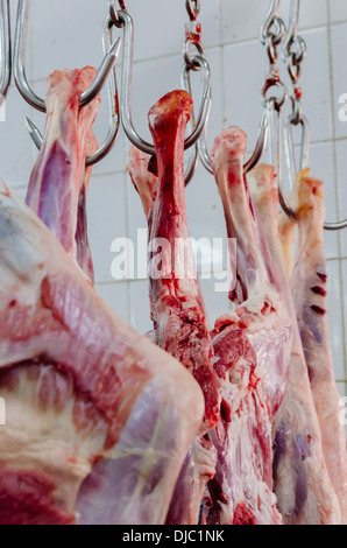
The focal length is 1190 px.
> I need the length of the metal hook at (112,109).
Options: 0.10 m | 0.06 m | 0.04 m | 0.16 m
0.16 m
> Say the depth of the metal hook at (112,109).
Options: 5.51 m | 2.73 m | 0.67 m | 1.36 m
1.36 m
